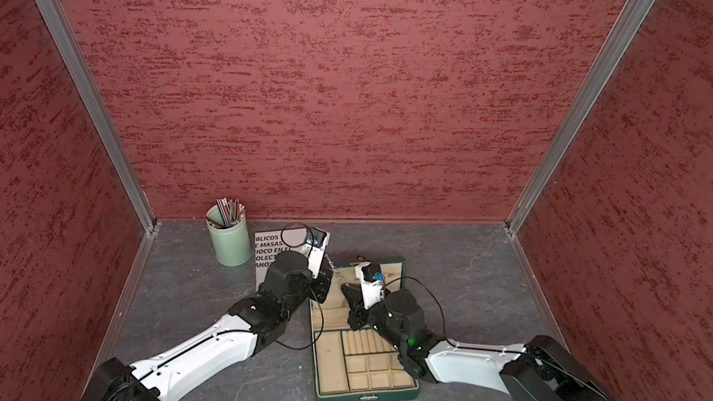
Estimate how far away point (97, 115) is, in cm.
95.6
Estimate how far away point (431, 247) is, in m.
1.180
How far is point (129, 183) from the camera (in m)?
1.119
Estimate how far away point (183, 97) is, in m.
0.947
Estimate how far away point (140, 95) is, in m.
0.943
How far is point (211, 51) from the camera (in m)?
0.859
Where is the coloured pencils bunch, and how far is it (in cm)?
(230, 212), 106.3 cm
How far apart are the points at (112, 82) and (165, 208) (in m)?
0.406
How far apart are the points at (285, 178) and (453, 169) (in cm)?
49.1
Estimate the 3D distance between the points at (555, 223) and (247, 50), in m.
0.930
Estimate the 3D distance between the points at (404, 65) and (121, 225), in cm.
87.5
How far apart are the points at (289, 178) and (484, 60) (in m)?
0.574
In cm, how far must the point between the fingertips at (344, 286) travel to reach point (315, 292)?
15.0
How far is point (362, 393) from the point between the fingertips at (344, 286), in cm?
23.6
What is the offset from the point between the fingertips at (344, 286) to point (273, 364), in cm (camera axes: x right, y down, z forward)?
-16.9, 19.3, 4.4
